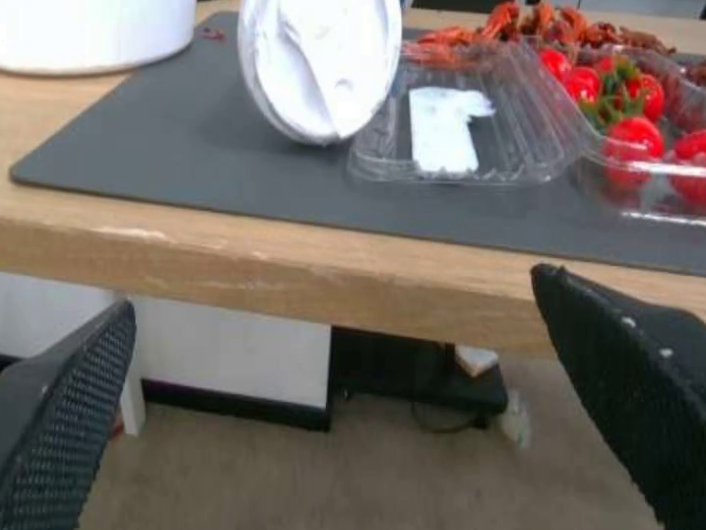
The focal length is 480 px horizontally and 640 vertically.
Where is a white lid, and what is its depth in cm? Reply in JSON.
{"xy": [321, 12], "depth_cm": 24.1}
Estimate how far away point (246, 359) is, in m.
1.06
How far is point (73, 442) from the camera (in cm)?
8.9
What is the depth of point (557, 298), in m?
0.11
